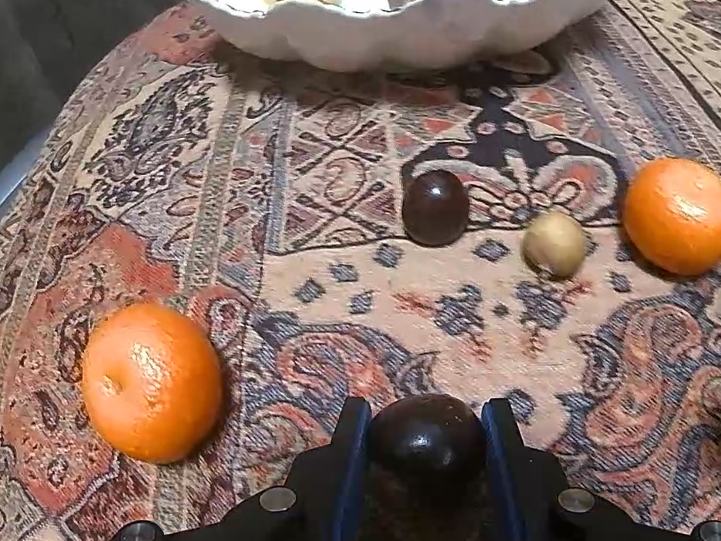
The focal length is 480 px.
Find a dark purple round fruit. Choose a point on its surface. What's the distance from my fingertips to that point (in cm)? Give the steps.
Where the fingertips would meet: at (425, 415), depth ≈ 13.1 cm
Dark purple round fruit: at (433, 204), depth ≈ 16.7 cm
Ahead = object depth - fingertip depth = 16.7 - 13.1 = 3.6 cm
Right of the fingertips ≈ 0.3 cm
Down from the fingertips ≈ -6.6 cm
Straight-line distance = √(ahead² + right² + down²) = √(3.6² + 0.3² + (-6.6)²) = 7.5 cm
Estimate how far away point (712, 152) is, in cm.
20.7
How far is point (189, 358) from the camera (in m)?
0.120
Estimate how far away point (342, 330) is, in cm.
15.9
